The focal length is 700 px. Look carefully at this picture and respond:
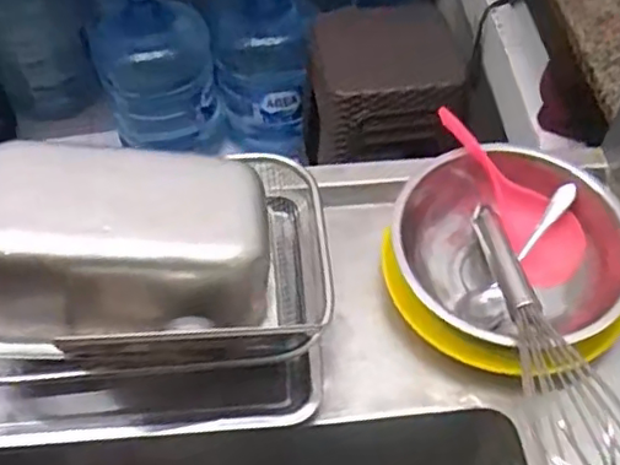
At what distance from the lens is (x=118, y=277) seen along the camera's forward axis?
1.680ft

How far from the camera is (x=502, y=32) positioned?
4.057ft

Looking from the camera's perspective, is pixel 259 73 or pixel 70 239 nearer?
pixel 70 239

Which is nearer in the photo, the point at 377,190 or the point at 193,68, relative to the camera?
the point at 377,190

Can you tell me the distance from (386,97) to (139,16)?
24.40 inches

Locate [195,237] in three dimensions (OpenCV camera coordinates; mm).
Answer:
(-86, 4, 531)

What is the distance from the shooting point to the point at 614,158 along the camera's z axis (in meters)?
0.70

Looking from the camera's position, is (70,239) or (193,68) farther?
(193,68)

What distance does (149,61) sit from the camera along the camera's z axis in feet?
5.32

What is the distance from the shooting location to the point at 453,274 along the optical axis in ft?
2.10

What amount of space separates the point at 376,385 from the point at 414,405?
3.4 cm

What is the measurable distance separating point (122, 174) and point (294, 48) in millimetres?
1191

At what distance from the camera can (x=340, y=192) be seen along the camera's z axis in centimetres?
70.6

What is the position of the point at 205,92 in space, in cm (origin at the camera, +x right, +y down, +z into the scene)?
(-25.5, -34.3, 172.7)

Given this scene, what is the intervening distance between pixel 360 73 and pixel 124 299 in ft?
4.00

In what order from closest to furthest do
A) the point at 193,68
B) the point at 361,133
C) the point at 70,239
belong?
the point at 70,239 → the point at 361,133 → the point at 193,68

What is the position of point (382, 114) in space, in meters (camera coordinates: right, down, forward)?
(0.138, -0.225, 1.330)

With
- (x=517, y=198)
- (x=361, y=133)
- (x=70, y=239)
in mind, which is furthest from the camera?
(x=361, y=133)

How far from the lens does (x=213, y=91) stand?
172.4 cm

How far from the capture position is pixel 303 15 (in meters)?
1.81

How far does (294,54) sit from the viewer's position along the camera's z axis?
166.7 centimetres

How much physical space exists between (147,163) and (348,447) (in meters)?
0.39

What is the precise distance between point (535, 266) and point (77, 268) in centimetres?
40.3
